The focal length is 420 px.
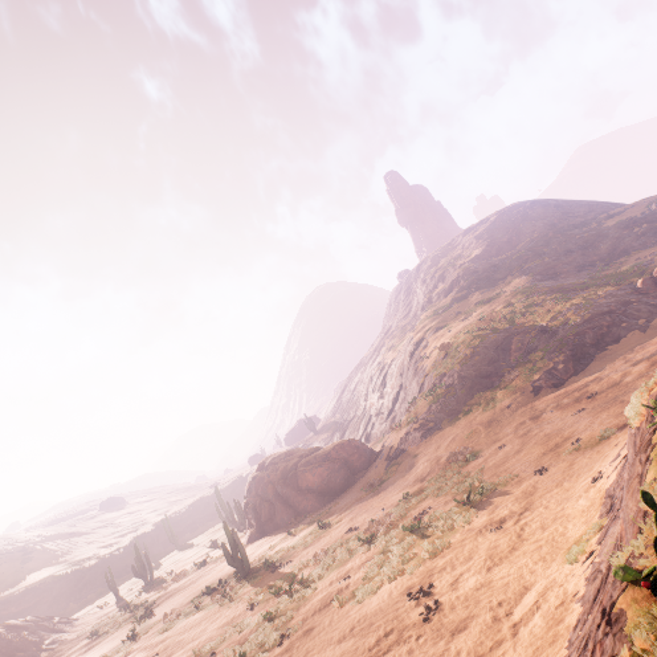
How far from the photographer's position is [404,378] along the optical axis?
4865cm

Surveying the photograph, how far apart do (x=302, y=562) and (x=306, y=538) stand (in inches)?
189

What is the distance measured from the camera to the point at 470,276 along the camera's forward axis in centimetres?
6089

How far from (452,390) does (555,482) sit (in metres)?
19.0

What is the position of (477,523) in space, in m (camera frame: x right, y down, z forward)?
(4.78, 6.21, 13.67)

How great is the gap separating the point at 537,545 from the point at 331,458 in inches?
904

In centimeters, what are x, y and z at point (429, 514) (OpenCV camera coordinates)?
(405, 735, 1704)

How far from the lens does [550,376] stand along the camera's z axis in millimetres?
27154

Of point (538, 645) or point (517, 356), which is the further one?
point (517, 356)

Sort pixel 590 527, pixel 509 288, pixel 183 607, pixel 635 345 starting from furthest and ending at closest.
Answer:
pixel 509 288 → pixel 635 345 → pixel 183 607 → pixel 590 527

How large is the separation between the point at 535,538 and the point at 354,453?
22.6 meters

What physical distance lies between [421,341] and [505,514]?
36.4 m

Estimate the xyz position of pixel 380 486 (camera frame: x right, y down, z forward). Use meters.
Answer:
(3.30, 9.78, 26.68)

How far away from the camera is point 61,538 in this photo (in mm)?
74012

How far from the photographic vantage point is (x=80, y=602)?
5437 centimetres

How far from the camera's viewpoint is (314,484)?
3175 cm

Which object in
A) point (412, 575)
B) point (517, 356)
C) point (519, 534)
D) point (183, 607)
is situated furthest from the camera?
point (517, 356)

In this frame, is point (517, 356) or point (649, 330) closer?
point (649, 330)

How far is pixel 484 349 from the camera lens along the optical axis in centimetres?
3394

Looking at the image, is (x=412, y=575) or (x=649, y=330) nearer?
(x=412, y=575)

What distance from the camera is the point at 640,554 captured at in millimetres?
3938

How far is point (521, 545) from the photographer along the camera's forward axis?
10922mm

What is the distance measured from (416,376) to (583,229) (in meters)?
35.3
